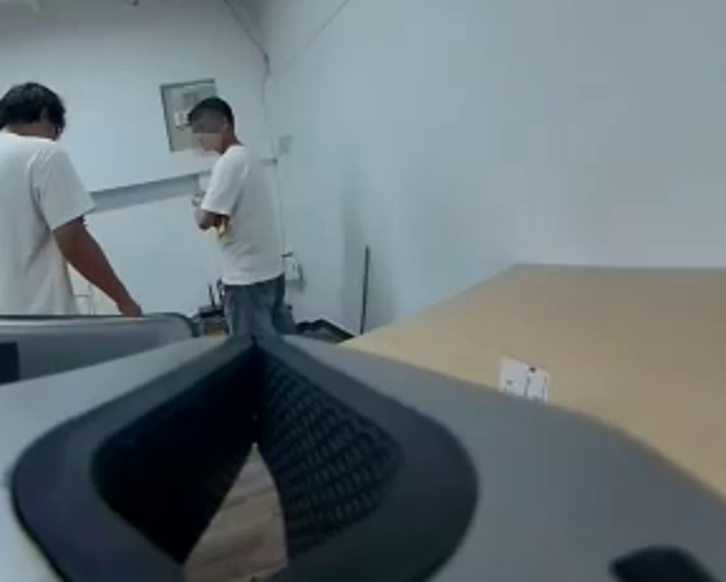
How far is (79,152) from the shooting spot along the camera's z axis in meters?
2.053

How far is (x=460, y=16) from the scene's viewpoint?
1146 mm

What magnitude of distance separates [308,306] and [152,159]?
176.3 cm

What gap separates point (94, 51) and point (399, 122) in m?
2.309

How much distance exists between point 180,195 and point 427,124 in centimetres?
193.1

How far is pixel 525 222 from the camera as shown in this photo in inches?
52.59

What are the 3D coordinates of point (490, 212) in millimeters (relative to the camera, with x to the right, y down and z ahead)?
(481, -270, 1444)

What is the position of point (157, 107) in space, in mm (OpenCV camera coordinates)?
(-1473, -1287, 2253)

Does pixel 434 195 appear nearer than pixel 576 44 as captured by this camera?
No

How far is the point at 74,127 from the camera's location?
198.4cm

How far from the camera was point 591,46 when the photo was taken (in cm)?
87.9

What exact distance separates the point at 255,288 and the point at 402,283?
0.777 m

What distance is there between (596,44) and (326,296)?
93.88 inches

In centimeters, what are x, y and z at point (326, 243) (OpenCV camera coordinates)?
(-24.7, -32.5, 268.1)

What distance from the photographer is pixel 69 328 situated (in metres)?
0.106

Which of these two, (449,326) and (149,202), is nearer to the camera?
(449,326)

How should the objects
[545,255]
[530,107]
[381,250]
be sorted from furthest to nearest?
[381,250]
[545,255]
[530,107]

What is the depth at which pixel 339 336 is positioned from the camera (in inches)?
115.74

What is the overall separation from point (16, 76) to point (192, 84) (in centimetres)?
138.5

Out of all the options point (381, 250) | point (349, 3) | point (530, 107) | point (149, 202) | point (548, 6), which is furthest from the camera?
point (149, 202)

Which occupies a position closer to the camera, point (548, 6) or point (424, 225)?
point (548, 6)

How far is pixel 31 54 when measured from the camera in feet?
5.443

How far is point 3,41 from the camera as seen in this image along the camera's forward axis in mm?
1515
